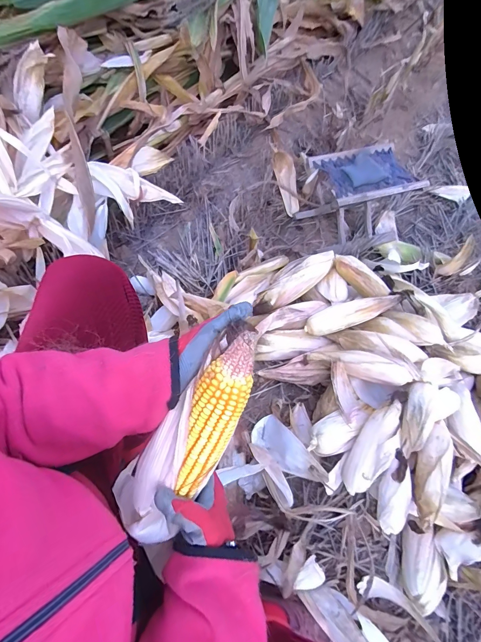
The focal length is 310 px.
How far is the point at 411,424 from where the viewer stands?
629 millimetres

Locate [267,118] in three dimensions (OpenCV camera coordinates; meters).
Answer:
(0.103, -0.778, 1.206)

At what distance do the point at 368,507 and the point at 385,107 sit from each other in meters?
1.68

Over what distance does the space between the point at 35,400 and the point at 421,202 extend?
1.42m

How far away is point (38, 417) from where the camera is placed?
11.95 inches

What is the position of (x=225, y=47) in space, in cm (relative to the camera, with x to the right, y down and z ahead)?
(-5.9, -109.1, 125.0)

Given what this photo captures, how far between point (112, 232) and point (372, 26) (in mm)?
1982

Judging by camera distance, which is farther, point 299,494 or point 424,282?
point 424,282

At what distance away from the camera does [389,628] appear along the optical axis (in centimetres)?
59.0

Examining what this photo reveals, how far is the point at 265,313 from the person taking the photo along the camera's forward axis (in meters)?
0.83

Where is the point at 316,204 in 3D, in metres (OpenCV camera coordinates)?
(0.261, -0.400, 1.073)

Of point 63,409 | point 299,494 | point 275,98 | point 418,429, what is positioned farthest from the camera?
point 275,98

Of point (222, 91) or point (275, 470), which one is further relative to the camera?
point (222, 91)

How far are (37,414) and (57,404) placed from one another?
0.064 ft

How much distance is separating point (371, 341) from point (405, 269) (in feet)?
1.08

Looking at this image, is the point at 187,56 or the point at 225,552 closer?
the point at 225,552

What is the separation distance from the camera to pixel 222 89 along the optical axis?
119.7 cm

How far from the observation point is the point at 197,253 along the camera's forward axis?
3.011ft

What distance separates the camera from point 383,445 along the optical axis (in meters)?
0.62

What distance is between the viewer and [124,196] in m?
0.82

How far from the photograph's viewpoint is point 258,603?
294 mm

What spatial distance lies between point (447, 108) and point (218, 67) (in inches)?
50.63

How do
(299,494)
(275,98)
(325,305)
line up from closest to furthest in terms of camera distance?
1. (299,494)
2. (325,305)
3. (275,98)
